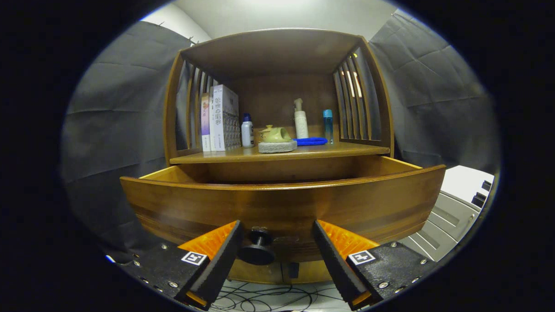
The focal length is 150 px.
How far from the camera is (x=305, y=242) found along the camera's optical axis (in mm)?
145

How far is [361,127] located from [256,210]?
43.1 centimetres

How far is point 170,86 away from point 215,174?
1.134 feet

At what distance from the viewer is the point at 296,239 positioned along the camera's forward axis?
0.145 m

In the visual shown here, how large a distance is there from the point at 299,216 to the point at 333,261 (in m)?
0.070

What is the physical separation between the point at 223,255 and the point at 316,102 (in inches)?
26.43

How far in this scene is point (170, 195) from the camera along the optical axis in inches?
5.71

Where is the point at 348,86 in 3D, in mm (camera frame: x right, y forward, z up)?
(254, 444, 289)

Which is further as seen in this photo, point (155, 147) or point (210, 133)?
point (155, 147)

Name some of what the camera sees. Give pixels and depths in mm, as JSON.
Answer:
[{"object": "white pump bottle", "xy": [300, 119], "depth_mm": 540}, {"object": "drawer", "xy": [283, 203], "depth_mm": 138}, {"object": "grey block", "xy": [277, 146], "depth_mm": 303}, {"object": "slim blue-capped bottle", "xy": [328, 125], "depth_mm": 530}]

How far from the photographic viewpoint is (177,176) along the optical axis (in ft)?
1.007

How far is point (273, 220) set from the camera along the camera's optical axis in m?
0.142

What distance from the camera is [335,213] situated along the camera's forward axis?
13.8 centimetres

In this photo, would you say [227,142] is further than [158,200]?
Yes

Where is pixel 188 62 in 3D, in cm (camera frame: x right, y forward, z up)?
(-30.1, 34.3, 37.0)

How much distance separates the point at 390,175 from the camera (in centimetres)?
13.3

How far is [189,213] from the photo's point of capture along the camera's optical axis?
0.481 feet

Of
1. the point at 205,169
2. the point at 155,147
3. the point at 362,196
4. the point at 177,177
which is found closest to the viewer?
the point at 362,196
